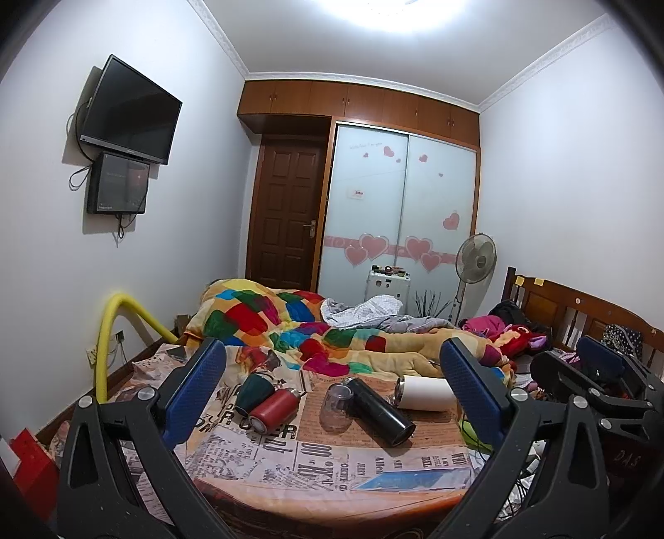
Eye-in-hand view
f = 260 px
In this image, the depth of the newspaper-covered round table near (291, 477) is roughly 1 ft.
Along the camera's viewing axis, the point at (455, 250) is 8 ft out.
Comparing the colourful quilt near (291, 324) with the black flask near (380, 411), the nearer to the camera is the black flask.
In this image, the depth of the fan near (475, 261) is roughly 6 ft.
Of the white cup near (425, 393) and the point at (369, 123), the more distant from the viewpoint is the point at (369, 123).
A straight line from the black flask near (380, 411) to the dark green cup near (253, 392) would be 1 ft long.
